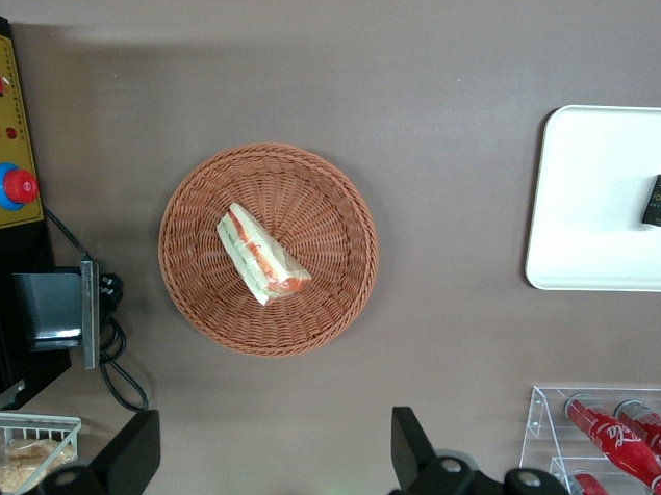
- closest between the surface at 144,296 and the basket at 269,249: basket at 269,249
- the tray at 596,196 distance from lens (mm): 582
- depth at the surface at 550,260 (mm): 602
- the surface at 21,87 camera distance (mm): 545
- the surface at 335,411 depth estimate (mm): 652
